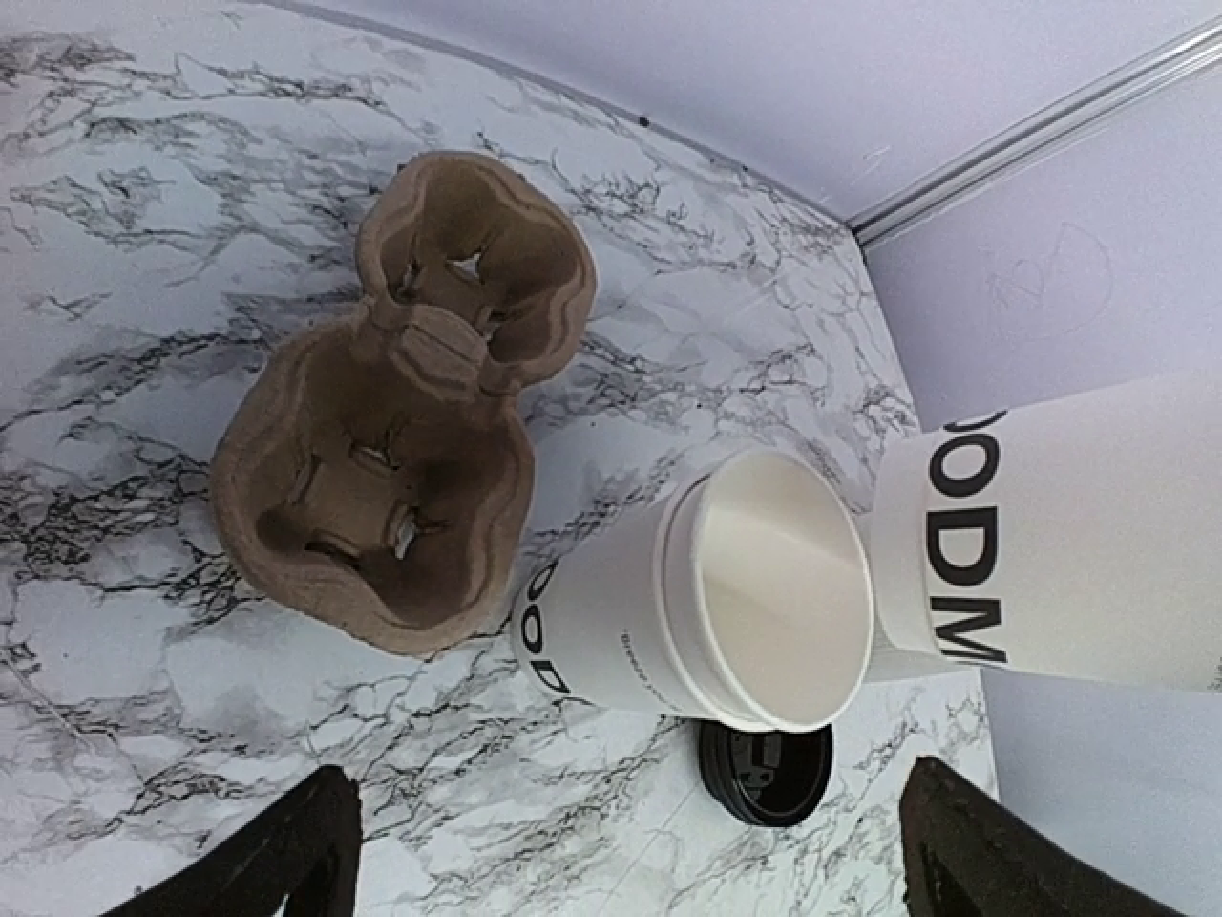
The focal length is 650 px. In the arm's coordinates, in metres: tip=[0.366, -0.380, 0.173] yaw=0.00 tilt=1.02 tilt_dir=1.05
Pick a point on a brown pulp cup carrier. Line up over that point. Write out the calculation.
Brown pulp cup carrier: pixel (375, 459)
Where the gripper would land: (355, 753)
Error right in the image ~ -0.005 m, after correcting for the viewing angle (in raw pixels, the point is right of the landing spot)
Error up in the image ~ 0.113 m
Image right, in the arm's axes = (cos(yaw), sin(yaw)) = (cos(0.00), sin(0.00)) = (1.000, 0.000)
Image up, in the arm's axes = (-sin(yaw), cos(yaw)) = (0.000, 1.000)
Move = error right * image right + error up * image up = -0.005 * (1.000, 0.000) + 0.113 * (0.000, 1.000) = (-0.005, 0.113) m
New position = tip + move = (0.366, -0.380) + (-0.005, 0.113) = (0.361, -0.267) m
Length of the move = sqrt((-0.005)**2 + 0.113**2) = 0.113 m
Lined up already (within 0.02 m)? 0.113 >= 0.02, so no
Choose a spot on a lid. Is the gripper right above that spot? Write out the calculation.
Lid: pixel (770, 778)
Where the gripper would land: (355, 753)
Error right in the image ~ 0.213 m
Error up in the image ~ -0.016 m
Image right, in the arm's axes = (cos(yaw), sin(yaw)) = (cos(0.00), sin(0.00)) = (1.000, 0.000)
Image up, in the arm's axes = (-sin(yaw), cos(yaw)) = (0.000, 1.000)
Move = error right * image right + error up * image up = 0.213 * (1.000, 0.000) + (-0.016) * (0.000, 1.000) = (0.213, -0.016) m
New position = tip + move = (0.366, -0.380) + (0.213, -0.016) = (0.579, -0.396) m
Length of the move = sqrt(0.213**2 + (-0.016)**2) = 0.214 m
Lined up (within 0.02 m)? 0.214 >= 0.02, so no
